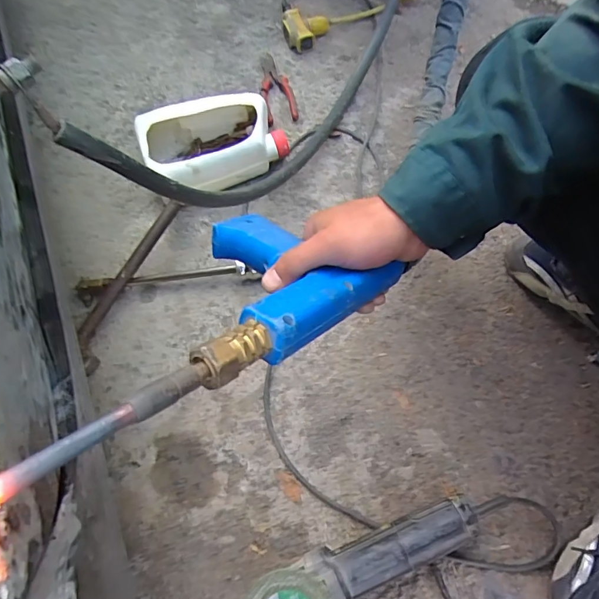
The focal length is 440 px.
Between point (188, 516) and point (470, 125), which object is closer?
point (470, 125)

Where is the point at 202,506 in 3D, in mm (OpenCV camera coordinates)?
(-130, 279, 600)

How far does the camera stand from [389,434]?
23.83 inches

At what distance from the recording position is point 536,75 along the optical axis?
29.7 centimetres

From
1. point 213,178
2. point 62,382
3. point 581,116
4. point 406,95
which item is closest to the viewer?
point 581,116

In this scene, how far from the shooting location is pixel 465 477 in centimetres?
57.6

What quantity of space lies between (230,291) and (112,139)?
41.1 centimetres

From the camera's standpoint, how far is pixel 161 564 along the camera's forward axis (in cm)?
58.1

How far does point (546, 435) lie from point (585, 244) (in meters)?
0.33

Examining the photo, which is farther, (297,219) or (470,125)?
(297,219)

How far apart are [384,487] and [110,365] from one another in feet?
1.44

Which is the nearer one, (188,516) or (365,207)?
(365,207)

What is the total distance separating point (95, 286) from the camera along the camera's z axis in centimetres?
70.9

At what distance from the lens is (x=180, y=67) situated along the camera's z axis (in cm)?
89.7

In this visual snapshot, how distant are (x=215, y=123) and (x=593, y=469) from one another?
0.79 m

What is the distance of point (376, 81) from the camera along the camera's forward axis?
83.7cm

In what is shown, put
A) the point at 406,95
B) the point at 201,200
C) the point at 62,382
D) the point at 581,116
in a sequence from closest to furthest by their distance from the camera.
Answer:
the point at 581,116 → the point at 62,382 → the point at 201,200 → the point at 406,95

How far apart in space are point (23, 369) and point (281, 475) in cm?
41.2

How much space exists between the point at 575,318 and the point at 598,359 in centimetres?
46.6

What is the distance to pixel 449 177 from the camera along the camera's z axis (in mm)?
314

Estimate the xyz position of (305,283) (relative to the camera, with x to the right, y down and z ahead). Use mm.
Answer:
(4, -12, 319)

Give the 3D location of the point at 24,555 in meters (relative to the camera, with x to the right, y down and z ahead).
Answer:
(-0.121, 0.112, 0.199)

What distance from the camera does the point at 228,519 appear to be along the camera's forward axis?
1.940ft
